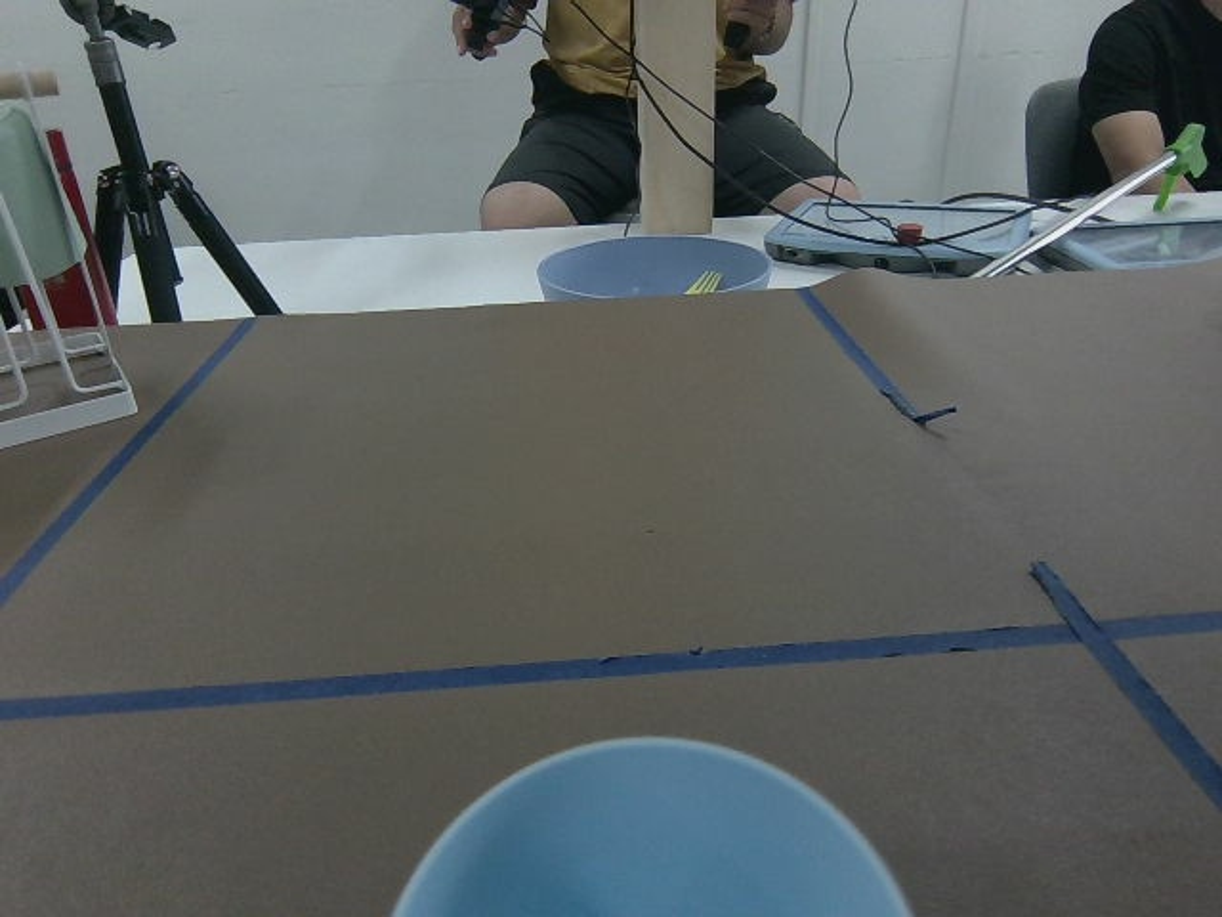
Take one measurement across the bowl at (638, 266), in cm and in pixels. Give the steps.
True span ≈ 19.8 cm
Opposite edges: (537, 271), (769, 259)
Span in pixels = √((769 − 537)² + (271 − 259)²) = 232 px
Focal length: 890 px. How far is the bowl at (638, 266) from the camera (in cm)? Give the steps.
Distance from the camera = focal length × true span / span in pixels = 890 × 19.8 / 232 = 76.0 cm
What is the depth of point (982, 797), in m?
0.247
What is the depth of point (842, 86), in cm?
235.3
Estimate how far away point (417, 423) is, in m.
0.475
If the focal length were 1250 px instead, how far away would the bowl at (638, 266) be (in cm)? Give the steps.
Distance from the camera = focal length × true span / span in pixels = 1250 × 19.8 / 232 = 106.7 cm
